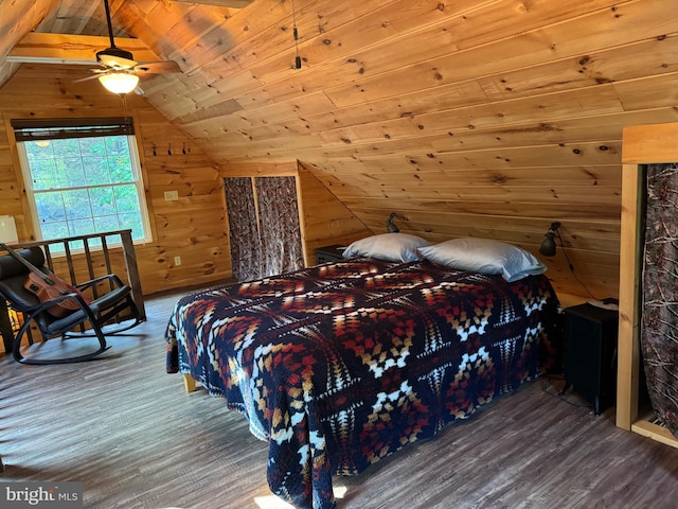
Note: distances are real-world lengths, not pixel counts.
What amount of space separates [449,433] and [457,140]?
64.8 inches

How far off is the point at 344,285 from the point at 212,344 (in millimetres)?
894

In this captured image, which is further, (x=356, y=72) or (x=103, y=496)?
(x=356, y=72)

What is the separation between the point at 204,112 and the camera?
453 centimetres

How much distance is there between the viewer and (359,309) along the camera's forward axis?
244cm

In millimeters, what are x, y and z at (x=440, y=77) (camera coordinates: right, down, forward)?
(503, -878, 2352)

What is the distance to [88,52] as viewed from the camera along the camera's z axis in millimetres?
3564

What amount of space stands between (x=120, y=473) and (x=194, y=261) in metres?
3.70

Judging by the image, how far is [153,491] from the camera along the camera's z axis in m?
2.17

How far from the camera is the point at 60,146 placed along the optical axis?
4.93 metres

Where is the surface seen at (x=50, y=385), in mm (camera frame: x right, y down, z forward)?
(-2031, 921, 3326)

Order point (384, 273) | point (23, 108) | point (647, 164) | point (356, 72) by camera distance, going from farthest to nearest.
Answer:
point (23, 108) > point (384, 273) > point (356, 72) > point (647, 164)

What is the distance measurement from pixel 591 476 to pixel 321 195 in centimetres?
329

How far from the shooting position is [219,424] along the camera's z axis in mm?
2691

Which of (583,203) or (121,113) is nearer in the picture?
(583,203)

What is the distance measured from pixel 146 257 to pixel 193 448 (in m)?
3.45

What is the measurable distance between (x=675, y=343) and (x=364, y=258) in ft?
6.83

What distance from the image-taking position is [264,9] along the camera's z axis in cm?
259

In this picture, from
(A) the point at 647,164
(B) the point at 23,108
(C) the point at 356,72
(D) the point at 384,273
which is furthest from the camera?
(B) the point at 23,108

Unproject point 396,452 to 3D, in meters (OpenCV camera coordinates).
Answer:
(0.28, 0.97, 2.33)

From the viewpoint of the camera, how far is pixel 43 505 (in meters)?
2.11

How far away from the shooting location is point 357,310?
2430 mm

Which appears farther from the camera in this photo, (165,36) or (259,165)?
(259,165)
